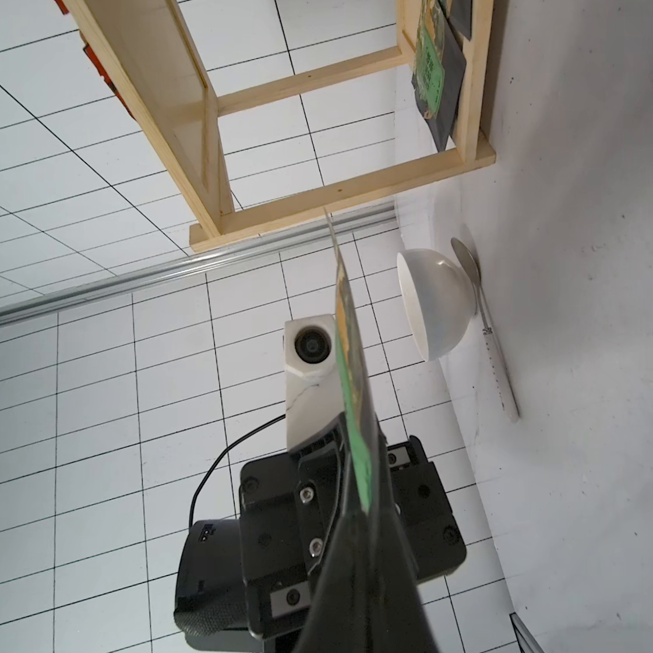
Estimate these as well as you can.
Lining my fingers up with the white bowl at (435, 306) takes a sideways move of 6 centimetres to the right.
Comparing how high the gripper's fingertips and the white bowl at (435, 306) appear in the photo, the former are lower.
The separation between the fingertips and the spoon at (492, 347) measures 32 centimetres.
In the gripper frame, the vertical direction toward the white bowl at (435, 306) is down.
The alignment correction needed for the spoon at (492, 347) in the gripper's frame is 12 centimetres to the right and 12 centimetres down.
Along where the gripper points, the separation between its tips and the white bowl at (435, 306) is 29 centimetres.
